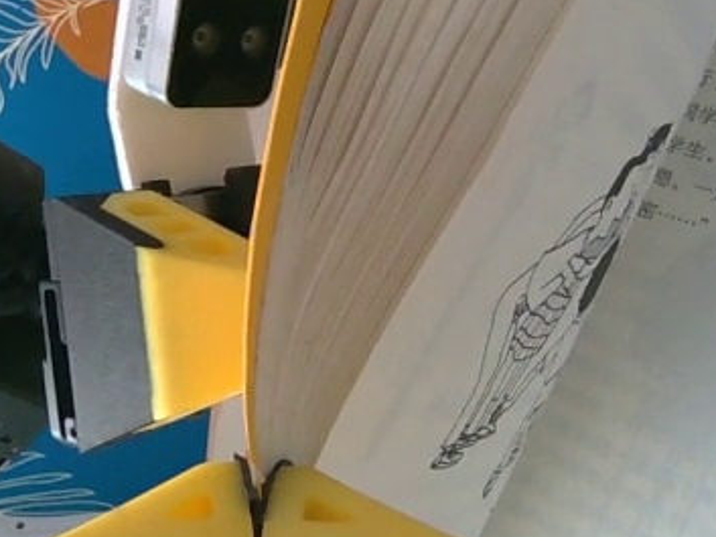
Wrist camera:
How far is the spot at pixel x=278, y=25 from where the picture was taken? About 23.6 cm.
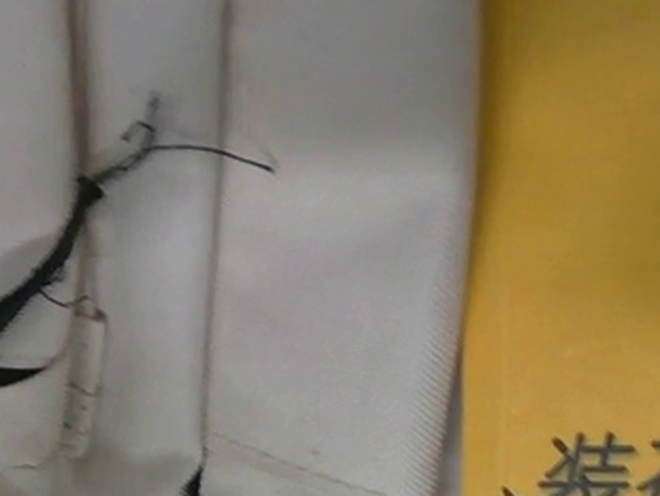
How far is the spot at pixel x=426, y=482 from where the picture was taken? About 15.0 cm.
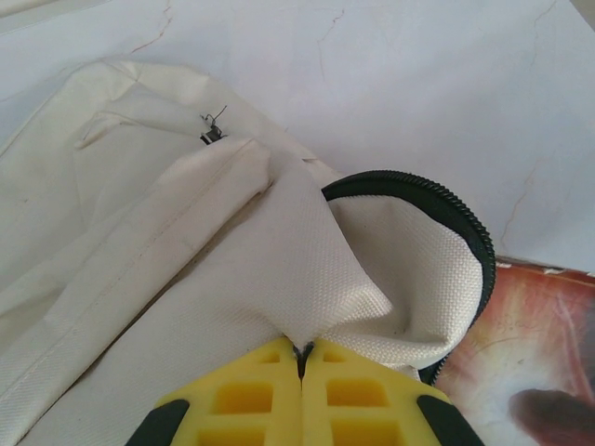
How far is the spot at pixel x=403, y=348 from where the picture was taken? About 8.9 cm.
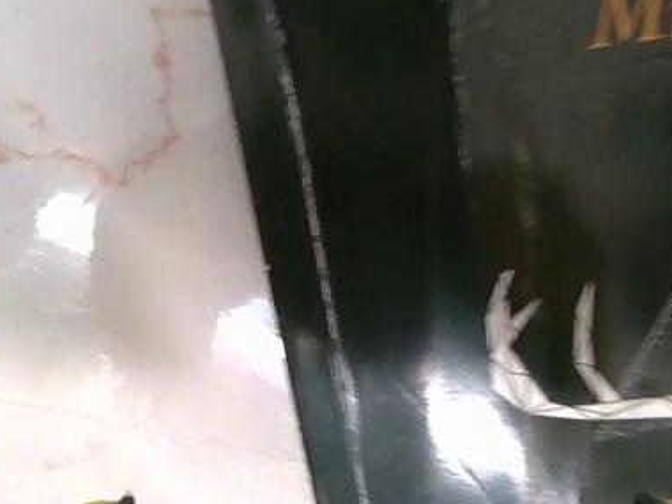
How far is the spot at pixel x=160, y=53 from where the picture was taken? About 9.8 cm.
